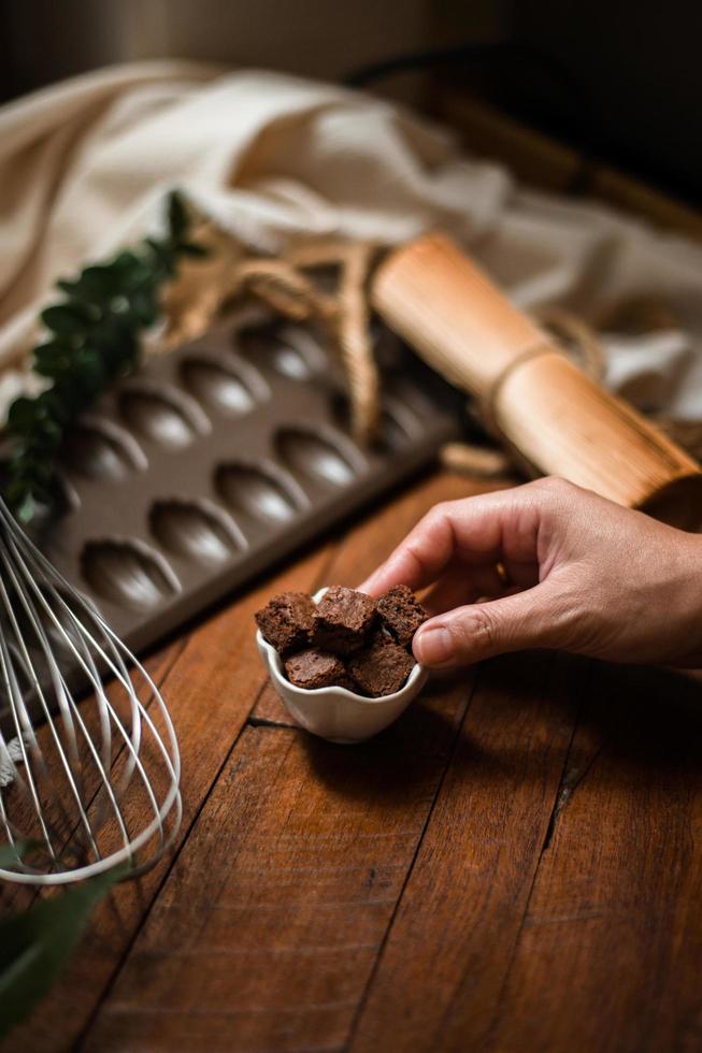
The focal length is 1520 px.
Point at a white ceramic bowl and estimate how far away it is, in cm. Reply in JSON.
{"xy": [338, 701], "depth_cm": 69.3}
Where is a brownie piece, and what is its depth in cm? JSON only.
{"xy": [381, 666], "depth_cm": 70.3}
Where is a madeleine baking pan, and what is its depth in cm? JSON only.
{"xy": [227, 469], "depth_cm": 86.4}
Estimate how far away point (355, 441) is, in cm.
89.6
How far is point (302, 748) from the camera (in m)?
0.736
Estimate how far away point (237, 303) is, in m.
0.969
